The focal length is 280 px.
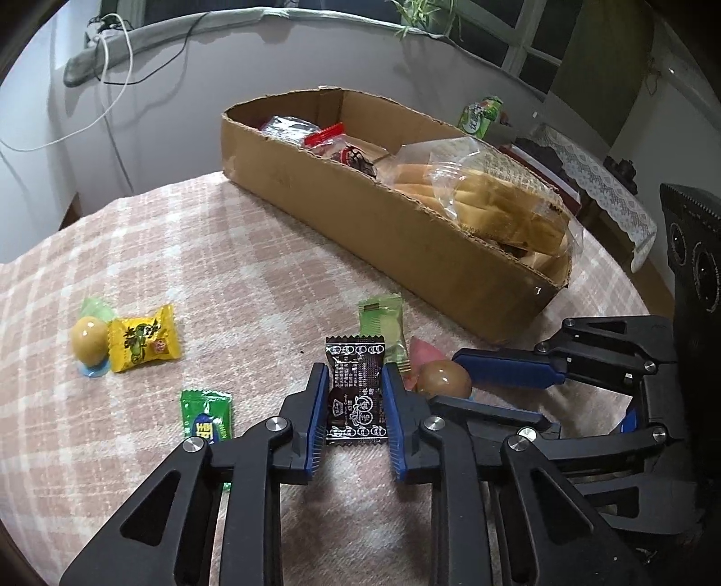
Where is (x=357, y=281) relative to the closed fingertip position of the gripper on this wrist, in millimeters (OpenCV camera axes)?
(1, -46, 31)

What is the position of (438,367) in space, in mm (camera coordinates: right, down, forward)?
(38, 31, 122)

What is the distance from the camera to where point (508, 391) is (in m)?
0.134

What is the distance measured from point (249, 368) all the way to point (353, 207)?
0.095 m

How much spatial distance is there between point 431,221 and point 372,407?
8.2 cm

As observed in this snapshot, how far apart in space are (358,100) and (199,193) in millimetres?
190

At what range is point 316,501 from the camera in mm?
90

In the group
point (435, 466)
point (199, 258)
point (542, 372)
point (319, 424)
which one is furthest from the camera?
point (199, 258)

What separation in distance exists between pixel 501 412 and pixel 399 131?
10.50 inches

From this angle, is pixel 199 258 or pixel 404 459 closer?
pixel 404 459

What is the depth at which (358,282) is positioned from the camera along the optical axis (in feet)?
0.532

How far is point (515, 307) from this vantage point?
0.120 m

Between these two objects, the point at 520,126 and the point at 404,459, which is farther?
the point at 520,126

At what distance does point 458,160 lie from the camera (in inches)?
4.14

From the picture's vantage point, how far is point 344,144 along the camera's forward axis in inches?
7.13

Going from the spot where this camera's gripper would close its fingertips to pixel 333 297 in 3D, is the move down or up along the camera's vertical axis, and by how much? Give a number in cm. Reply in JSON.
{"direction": "up", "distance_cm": 3.6}

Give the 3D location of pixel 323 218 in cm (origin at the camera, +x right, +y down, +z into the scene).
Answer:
(-1.9, -4.9, 16.0)

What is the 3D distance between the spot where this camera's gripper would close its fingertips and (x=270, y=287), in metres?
0.065

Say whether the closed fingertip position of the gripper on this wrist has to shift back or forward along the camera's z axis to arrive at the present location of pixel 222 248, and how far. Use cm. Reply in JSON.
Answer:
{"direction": "forward", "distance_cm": 2.7}

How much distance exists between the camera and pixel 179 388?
0.346 feet

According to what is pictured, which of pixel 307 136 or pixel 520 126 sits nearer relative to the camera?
pixel 307 136

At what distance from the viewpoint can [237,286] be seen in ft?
0.472

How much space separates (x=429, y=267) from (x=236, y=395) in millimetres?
111

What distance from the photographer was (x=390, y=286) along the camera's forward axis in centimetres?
16.5

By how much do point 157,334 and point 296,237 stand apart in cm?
10.4

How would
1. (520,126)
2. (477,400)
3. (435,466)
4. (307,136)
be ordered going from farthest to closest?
(520,126) → (307,136) → (477,400) → (435,466)

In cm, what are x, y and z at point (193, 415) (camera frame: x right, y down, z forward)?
(-6.9, 4.9, 9.6)
